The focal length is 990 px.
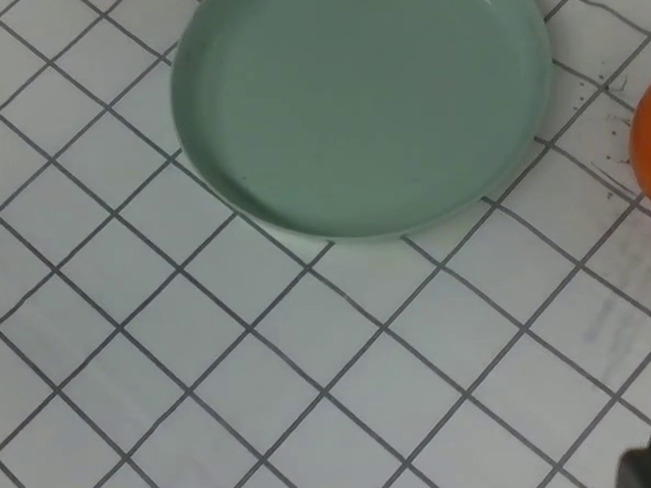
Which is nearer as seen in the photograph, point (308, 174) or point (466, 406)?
point (466, 406)

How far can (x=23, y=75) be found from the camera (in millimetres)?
541

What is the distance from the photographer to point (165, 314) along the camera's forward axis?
46.7cm

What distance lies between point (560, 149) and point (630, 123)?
0.116ft

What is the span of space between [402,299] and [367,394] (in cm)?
4.8

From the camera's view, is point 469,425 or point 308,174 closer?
point 469,425

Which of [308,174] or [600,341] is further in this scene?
[308,174]

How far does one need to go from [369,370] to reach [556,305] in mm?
88

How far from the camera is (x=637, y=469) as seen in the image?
0.338ft

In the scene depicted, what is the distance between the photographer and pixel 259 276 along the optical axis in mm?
470

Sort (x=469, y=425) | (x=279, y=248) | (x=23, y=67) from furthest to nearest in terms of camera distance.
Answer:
(x=23, y=67)
(x=279, y=248)
(x=469, y=425)

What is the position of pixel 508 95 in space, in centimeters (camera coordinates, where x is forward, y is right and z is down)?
(48.9, 8.9, -7.2)

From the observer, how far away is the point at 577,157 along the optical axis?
0.476m

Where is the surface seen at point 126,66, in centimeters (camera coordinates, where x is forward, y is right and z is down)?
(53.4, -10.7, -9.6)

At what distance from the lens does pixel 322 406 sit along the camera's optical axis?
0.438 meters

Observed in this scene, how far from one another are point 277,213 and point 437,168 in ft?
0.261

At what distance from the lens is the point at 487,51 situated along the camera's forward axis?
0.502m

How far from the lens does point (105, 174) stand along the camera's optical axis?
0.506 metres

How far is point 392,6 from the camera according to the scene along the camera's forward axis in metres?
0.522

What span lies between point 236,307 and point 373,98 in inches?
4.99

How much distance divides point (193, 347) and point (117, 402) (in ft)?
0.140

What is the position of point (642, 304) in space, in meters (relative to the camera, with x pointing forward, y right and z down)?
(0.441, 0.140, 0.027)

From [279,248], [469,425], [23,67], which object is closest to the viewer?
[469,425]
